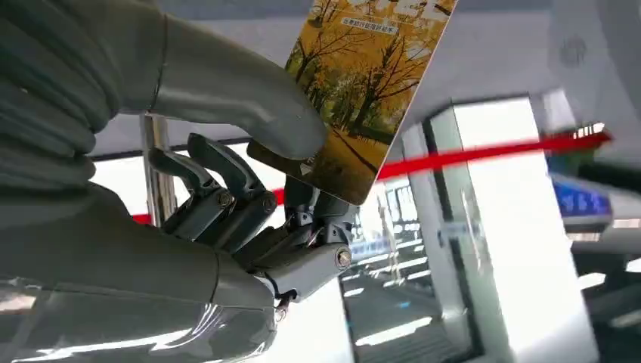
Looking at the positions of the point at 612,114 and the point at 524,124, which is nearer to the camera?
the point at 612,114

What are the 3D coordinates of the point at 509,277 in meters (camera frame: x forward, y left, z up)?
(2.876, -1.668, -0.823)

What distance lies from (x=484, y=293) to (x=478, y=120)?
1.611m

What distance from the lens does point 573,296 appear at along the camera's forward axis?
3006 mm

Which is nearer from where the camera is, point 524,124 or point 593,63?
point 593,63

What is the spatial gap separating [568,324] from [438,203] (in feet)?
5.131

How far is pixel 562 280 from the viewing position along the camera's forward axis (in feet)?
9.844

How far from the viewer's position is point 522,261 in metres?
2.929

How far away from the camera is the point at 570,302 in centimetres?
298.8

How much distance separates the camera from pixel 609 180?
990 mm

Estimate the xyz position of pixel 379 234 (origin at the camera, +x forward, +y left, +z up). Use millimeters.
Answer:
(3391, -595, -515)

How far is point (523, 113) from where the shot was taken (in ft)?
10.410

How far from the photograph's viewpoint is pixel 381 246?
337.2 cm

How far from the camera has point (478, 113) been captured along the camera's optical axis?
3.050 m

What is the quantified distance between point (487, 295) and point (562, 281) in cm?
72.3

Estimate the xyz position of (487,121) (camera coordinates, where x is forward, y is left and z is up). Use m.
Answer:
(3.060, -1.557, 0.592)

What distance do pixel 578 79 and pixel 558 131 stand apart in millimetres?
2546

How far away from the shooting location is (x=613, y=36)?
3.314 feet

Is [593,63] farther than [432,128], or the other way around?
[432,128]

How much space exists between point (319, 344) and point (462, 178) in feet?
6.401

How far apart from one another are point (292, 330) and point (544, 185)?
2.688 meters
